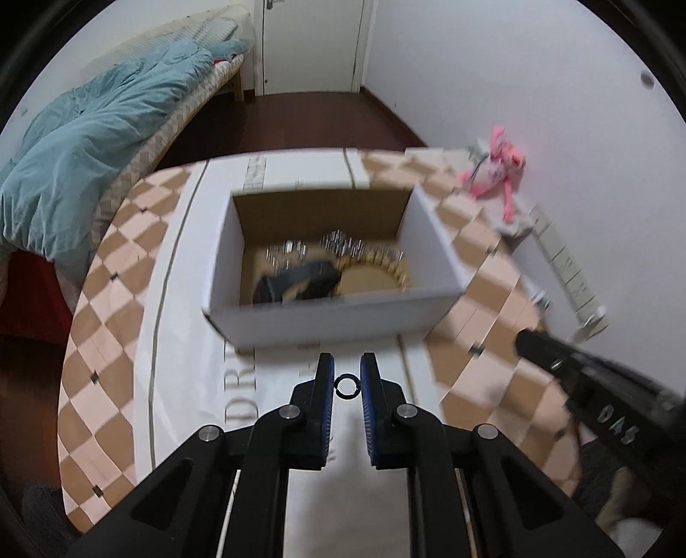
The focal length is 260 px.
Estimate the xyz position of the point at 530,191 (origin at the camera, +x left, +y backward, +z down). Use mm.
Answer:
(-609, -659, -328)

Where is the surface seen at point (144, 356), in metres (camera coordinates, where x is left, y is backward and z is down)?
(0.186, -0.187, 0.060)

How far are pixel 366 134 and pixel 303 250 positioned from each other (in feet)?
4.753

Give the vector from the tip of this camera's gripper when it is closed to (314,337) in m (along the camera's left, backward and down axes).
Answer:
(0.023, -0.072, 0.000)

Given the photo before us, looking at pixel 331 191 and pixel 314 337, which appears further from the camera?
pixel 331 191

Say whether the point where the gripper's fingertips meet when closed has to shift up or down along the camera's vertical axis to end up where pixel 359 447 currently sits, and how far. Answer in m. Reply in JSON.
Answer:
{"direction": "down", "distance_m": 0.083}

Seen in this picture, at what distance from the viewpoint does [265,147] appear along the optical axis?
3.978ft

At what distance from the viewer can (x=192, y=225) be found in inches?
10.80

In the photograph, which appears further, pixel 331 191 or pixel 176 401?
pixel 331 191

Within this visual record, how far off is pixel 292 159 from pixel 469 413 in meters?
0.400

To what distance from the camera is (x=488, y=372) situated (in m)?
0.215

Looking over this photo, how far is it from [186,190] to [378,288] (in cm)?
30.2

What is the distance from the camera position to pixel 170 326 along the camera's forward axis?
0.207 meters

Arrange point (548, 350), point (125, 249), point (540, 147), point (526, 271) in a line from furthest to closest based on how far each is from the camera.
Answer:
point (526, 271), point (540, 147), point (125, 249), point (548, 350)

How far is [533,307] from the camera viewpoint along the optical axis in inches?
10.21

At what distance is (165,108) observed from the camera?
442 mm

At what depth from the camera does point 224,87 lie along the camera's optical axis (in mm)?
1553

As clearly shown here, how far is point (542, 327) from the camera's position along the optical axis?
247 millimetres

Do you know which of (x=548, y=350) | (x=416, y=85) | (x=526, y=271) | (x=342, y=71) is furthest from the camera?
(x=342, y=71)

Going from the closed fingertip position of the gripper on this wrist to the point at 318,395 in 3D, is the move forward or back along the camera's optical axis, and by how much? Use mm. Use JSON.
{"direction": "back", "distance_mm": 45}

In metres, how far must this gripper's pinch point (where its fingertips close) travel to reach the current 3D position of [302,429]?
0.061

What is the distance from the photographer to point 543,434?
18.0 cm

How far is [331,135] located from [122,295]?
144.4 cm

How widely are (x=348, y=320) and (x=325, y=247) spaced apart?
0.361ft

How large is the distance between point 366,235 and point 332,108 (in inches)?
72.79

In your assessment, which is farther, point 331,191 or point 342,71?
point 342,71

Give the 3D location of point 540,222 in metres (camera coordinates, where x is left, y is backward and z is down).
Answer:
(-0.625, -0.650, -0.220)
